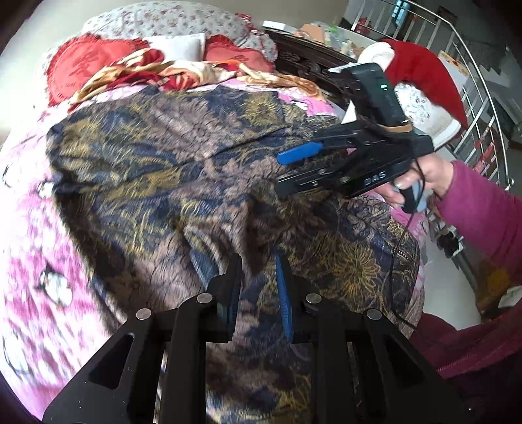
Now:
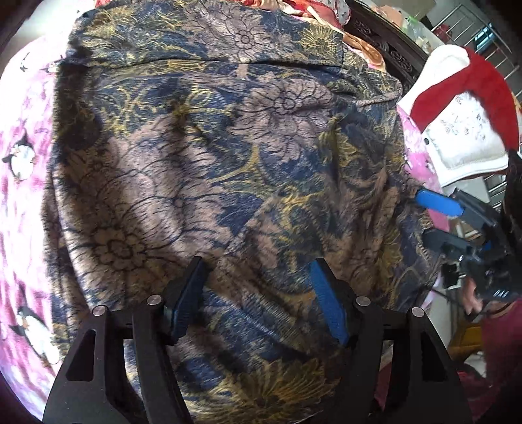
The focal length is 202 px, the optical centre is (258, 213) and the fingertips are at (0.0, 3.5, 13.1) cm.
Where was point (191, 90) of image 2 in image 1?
[180, 206]
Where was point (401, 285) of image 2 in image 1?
[385, 289]
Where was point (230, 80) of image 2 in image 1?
[206, 187]
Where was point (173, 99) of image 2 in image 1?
[171, 218]
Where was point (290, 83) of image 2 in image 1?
[252, 170]
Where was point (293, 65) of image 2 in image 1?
[246, 143]
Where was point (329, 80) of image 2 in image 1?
[279, 144]
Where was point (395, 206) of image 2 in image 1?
[362, 230]
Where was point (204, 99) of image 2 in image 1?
[194, 210]
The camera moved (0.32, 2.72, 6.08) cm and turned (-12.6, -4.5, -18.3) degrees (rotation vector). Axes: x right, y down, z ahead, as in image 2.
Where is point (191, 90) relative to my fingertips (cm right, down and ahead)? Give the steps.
In image 1: (180, 206)
Lens distortion: too large to triangulate
Depth ≈ 13.7 cm
Right of the camera ≈ -5.6 cm
Down from the camera ≈ -10.2 cm
Offset = (right, down, depth) - fingertips = (-5.6, -10.2, 13.7) - (0.0, 3.5, 13.1) = (-5.6, -13.7, 0.6) cm
Would closing now pinch that exact spot? no
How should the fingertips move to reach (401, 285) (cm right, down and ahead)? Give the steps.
In image 1: (385, 289)
Lens distortion: too large to triangulate
Depth ≈ 16.9 cm
Right of the camera ≈ 15.5 cm
Down from the camera ≈ 7.9 cm
Offset = (right, down, depth) - fingertips = (15.5, 7.9, 16.9) - (0.0, 3.5, 13.1) = (15.5, 4.4, 3.8) cm
Would closing now pinch that exact spot? no
